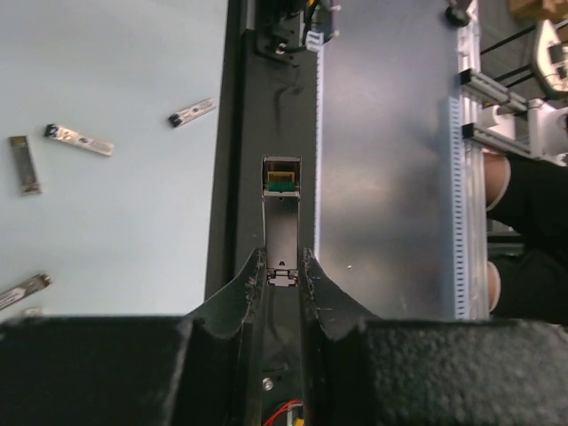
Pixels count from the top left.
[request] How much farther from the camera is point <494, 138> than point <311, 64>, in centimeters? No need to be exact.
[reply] 28 cm
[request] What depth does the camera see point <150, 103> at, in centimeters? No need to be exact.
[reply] 39 cm
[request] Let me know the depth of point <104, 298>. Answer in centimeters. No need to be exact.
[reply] 35 cm
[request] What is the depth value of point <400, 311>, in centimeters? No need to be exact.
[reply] 58 cm
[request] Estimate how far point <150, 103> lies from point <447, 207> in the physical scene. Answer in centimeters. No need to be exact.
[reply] 57 cm
